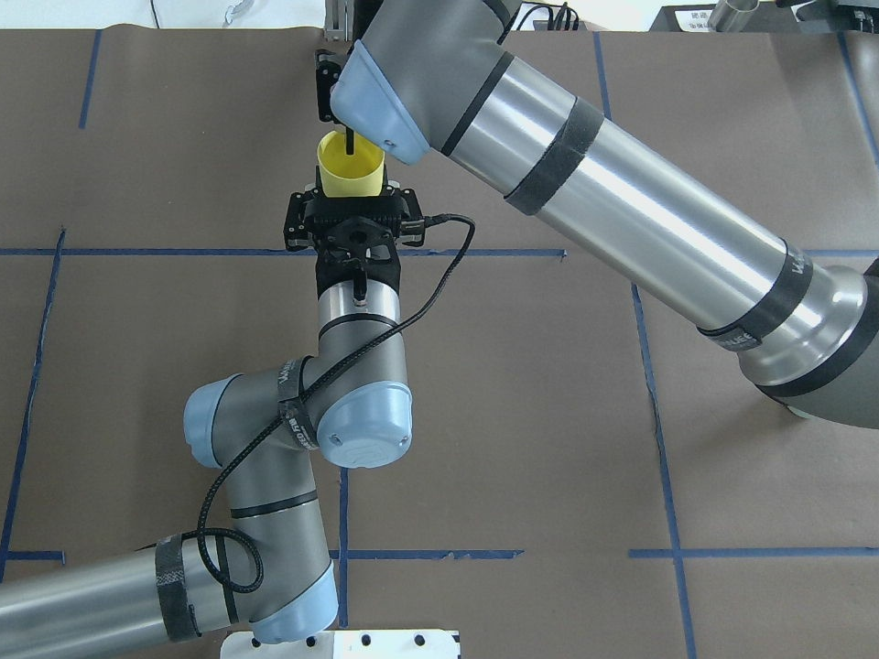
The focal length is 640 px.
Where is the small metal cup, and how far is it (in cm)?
(728, 16), 107.7 cm
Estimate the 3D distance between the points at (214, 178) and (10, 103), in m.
0.350
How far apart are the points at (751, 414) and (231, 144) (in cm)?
81.0
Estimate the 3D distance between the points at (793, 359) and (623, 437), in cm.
42.4
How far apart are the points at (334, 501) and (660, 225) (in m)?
0.520
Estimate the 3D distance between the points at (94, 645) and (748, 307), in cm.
51.7
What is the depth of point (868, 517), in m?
0.784
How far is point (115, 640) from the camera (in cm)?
48.6
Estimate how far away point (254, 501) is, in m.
0.522
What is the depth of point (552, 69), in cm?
102.1
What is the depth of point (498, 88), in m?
0.390
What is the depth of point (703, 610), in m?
0.738
